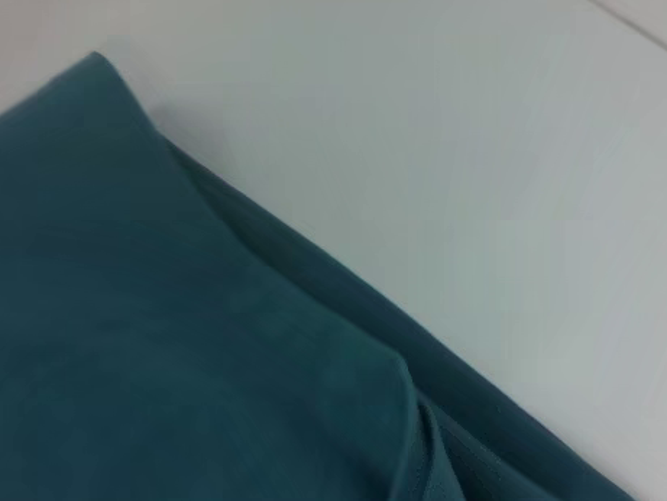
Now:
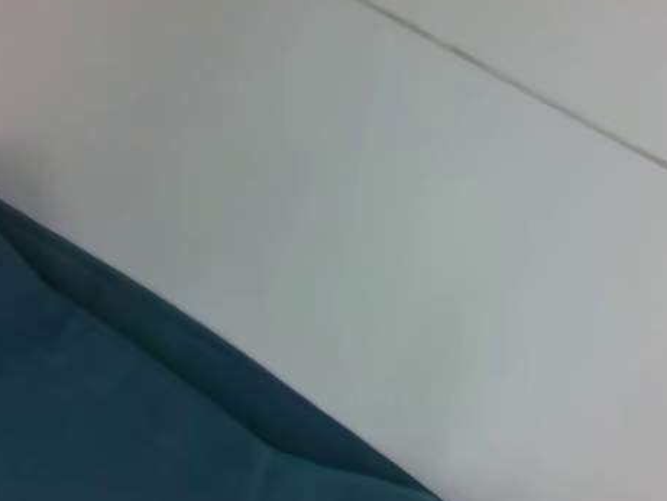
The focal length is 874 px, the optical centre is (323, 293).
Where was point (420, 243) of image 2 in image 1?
[639, 255]
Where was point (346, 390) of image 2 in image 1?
[560, 388]
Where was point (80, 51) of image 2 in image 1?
[323, 39]
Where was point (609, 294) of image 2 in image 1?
out of view
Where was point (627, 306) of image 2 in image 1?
out of view
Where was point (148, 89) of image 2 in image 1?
[384, 80]
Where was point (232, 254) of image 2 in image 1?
[456, 246]
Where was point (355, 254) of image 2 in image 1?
[574, 258]
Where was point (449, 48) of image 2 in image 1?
out of view
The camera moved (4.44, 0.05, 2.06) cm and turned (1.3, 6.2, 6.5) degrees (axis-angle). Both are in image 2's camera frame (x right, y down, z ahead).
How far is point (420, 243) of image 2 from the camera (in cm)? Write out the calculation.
In image 1: (639, 255)
Lens distortion: small
Without the rotation = (639, 255) rotated by (-1.3, -6.2, -6.5) degrees = (531, 247)
Parallax in x = 531 − 420 = 111 px
Pixels from centre = 531 − 323 = 208 px
Depth = (focal length × move right − pixels from centre × move ahead) / parallax = (874 × 4.44 − 208 × 2.06) / 111 = (3880.56 − 428.48) / 111 = 3452.08 / 111 = 31.1 cm
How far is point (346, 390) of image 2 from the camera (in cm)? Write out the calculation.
In image 1: (560, 388)
Lens distortion: small
Without the rotation = (560, 388) rotated by (-1.3, -6.2, -6.5) degrees = (472, 384)
Parallax in x = 472 − 346 = 126 px
Pixels from centre = 472 − 323 = 149 px
Depth = (focal length × move right − pixels from centre × move ahead) / parallax = (874 × 4.44 − 149 × 2.06) / 126 = (3880.56 − 306.94) / 126 = 3573.62 / 126 = 28.4 cm
